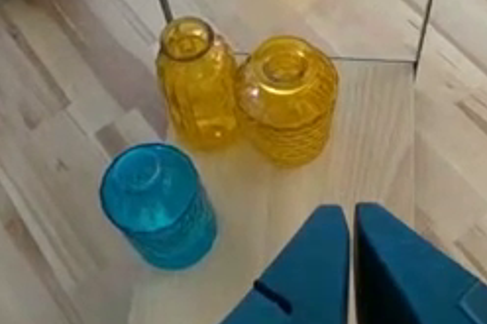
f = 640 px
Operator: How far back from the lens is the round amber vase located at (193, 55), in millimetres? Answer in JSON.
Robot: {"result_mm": 423}
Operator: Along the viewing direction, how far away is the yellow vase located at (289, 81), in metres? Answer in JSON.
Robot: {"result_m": 0.418}
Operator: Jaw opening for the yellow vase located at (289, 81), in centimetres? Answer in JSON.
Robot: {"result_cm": 6.6}
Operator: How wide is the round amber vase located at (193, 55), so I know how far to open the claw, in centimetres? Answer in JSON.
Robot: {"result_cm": 5.2}
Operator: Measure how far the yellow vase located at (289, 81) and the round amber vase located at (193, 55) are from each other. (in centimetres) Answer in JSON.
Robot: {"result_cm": 6.6}
